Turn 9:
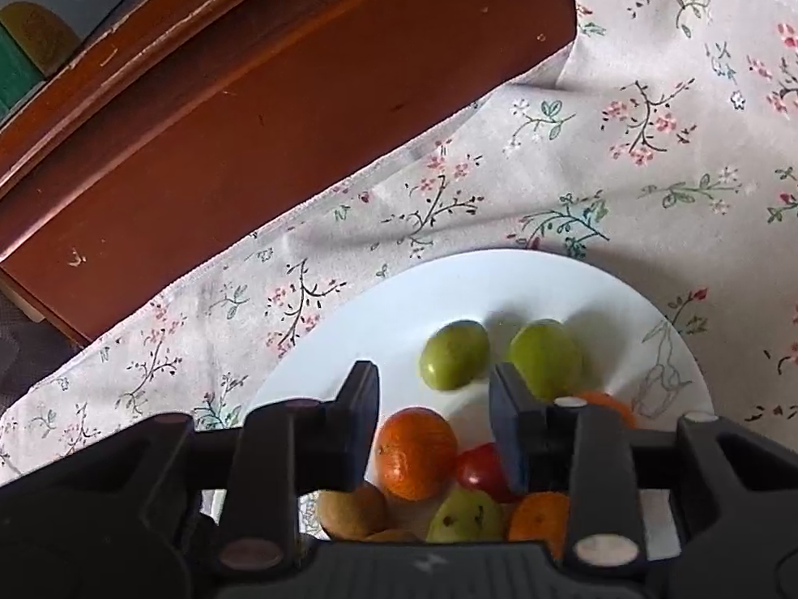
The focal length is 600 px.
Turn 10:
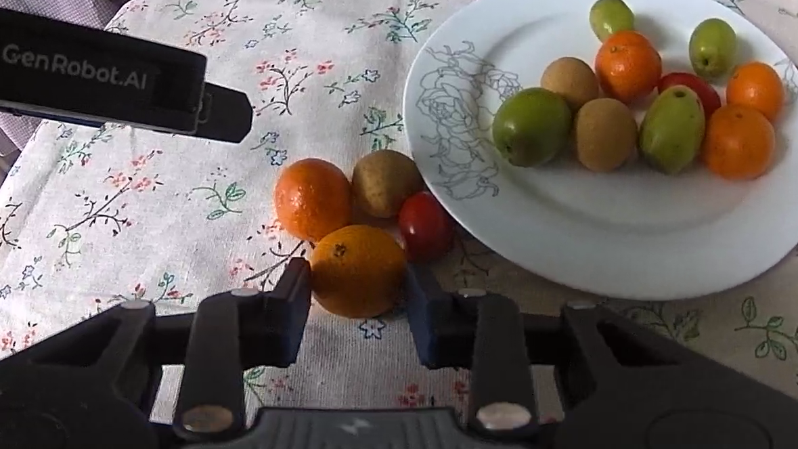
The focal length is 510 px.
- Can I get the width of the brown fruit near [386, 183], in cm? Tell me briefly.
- Edge to edge, the brown fruit near [386, 183] spans 3 cm.
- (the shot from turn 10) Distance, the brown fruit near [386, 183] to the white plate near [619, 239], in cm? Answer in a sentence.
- Taking depth into account, the brown fruit near [386, 183] and the white plate near [619, 239] are 9 cm apart.
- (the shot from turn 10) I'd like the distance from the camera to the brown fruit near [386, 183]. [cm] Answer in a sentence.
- In camera coordinates, the brown fruit near [386, 183] has a depth of 19 cm.
